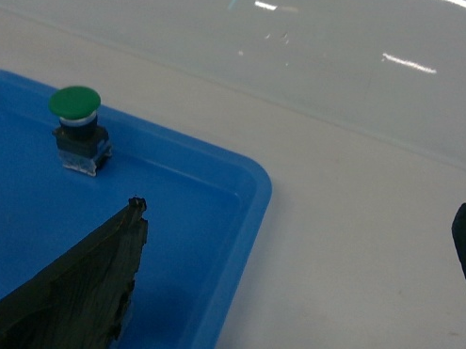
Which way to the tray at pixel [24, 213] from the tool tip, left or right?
Left.
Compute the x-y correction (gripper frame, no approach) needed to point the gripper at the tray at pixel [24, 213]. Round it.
Left by 8in / down by 5in.
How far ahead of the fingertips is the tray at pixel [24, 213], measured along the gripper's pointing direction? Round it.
6in.
